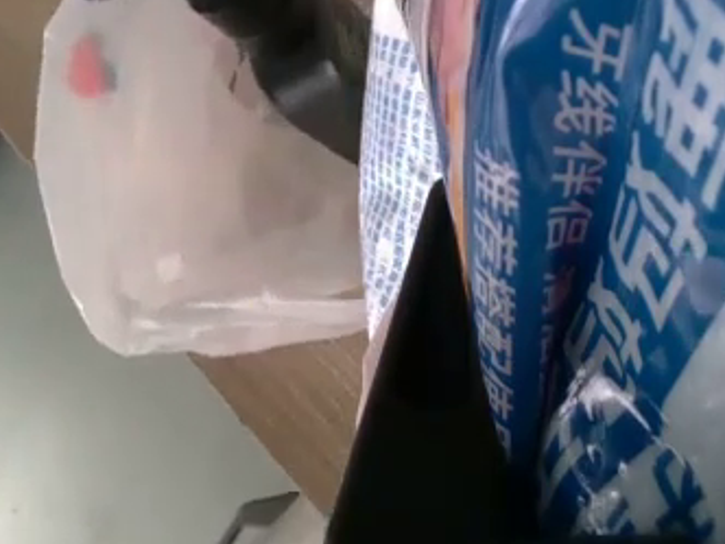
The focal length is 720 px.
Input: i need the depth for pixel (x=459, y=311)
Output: Approximately 8.8 cm.
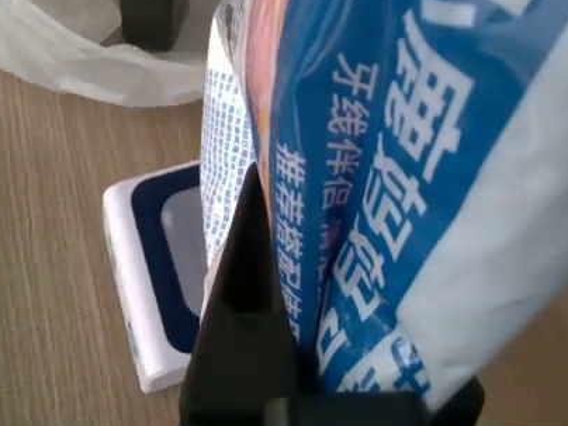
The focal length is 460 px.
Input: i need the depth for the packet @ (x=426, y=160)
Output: Approximately 4.9 cm.
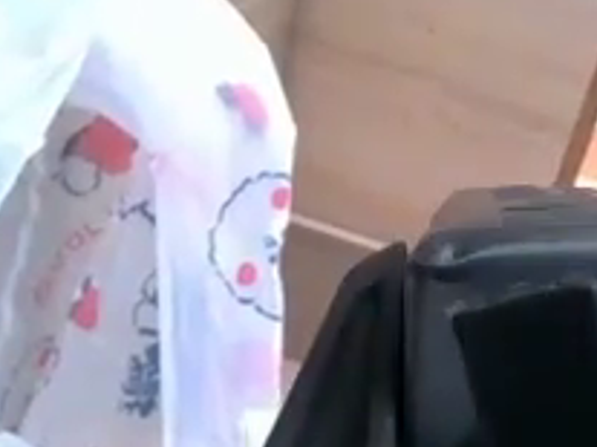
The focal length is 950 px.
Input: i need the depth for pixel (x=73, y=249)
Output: Approximately 54.3 cm.
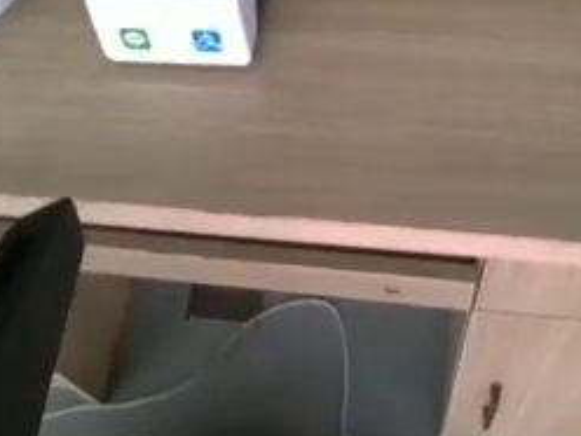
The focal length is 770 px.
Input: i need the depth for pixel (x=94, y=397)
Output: Approximately 112.8 cm.
